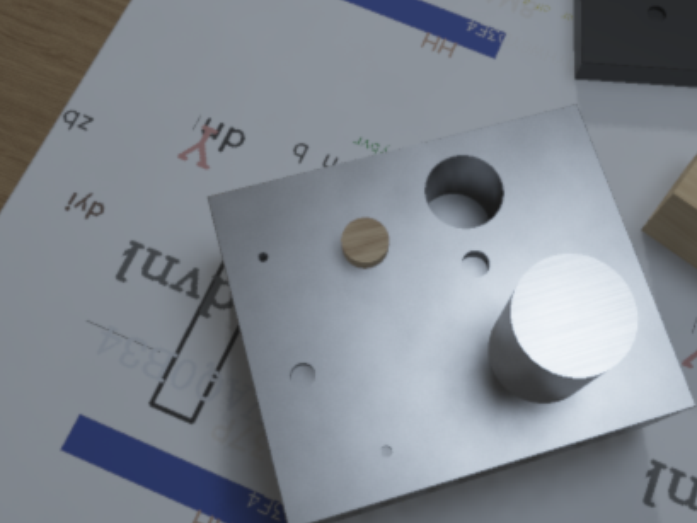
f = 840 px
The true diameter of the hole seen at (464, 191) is 3.6 cm.
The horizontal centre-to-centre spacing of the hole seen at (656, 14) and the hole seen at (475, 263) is 20.1 cm.
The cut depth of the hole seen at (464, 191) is 4.5 cm.
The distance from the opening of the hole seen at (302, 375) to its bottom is 0.5 cm.
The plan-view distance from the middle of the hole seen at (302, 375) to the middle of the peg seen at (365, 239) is 6.2 cm.
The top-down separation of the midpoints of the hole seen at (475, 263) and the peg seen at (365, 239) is 4.8 cm.
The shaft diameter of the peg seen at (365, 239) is 2.0 cm.
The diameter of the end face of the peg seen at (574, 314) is 4.5 cm.
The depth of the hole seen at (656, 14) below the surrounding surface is 0.4 cm.
